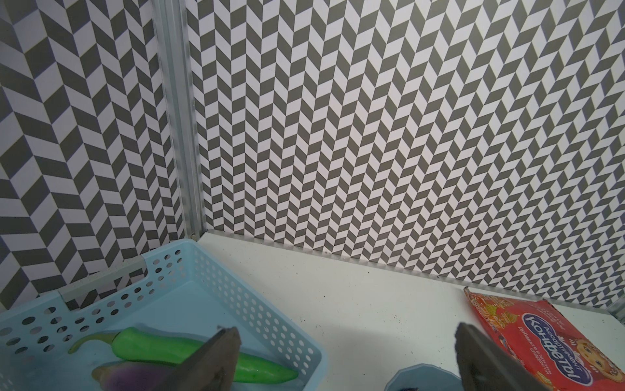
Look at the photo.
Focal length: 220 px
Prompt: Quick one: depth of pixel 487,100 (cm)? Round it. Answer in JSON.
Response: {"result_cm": 38}

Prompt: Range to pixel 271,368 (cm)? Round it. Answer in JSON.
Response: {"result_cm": 29}

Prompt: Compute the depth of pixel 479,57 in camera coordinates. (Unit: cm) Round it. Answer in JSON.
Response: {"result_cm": 35}

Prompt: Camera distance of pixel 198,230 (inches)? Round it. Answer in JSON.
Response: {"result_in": 21}

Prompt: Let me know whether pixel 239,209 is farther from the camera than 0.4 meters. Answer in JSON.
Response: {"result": true}

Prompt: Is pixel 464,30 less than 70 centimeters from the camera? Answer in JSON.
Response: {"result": true}

